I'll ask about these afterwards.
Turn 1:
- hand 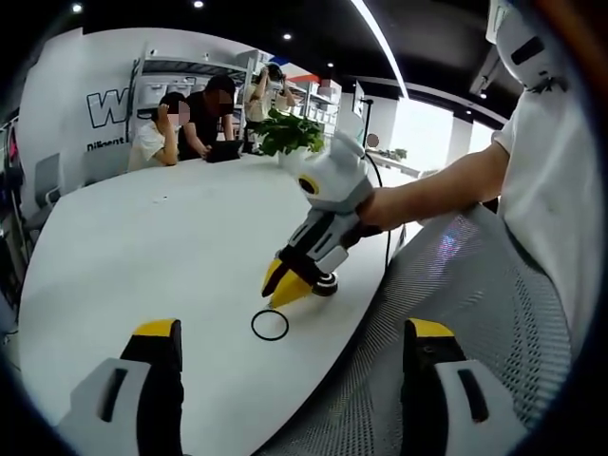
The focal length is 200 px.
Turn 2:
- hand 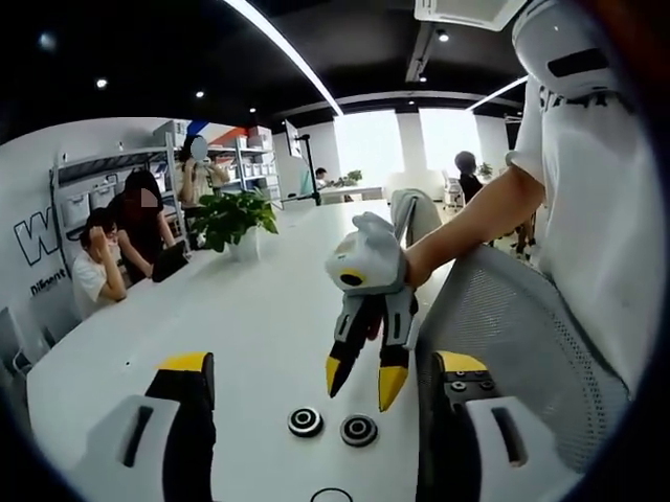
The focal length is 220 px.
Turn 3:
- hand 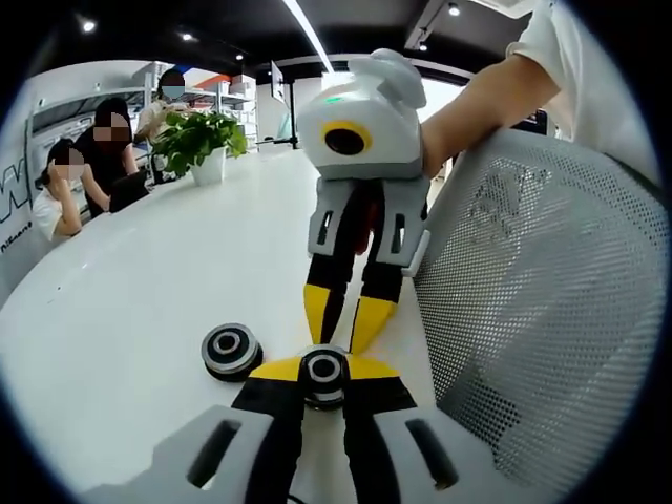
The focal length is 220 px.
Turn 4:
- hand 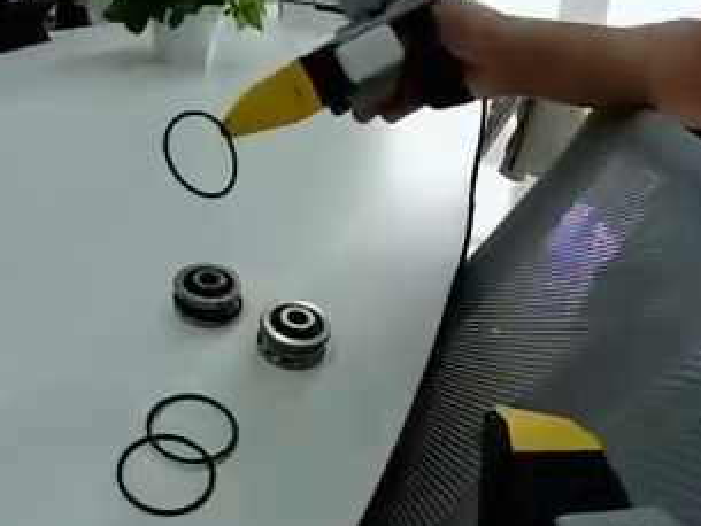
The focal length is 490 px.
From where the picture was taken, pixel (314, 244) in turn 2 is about 924 millimeters away.
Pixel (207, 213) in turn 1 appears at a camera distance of 442 millimeters.
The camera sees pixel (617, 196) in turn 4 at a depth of 277 millimeters.
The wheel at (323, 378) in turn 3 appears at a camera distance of 112 millimeters.
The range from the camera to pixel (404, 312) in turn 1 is 217 millimeters.
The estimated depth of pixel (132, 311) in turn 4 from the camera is 272 millimeters.
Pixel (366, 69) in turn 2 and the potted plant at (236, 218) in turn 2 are 4365 millimeters apart.
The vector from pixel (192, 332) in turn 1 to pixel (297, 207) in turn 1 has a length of 414 millimeters.
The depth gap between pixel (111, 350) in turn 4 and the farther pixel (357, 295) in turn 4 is 100 millimeters.
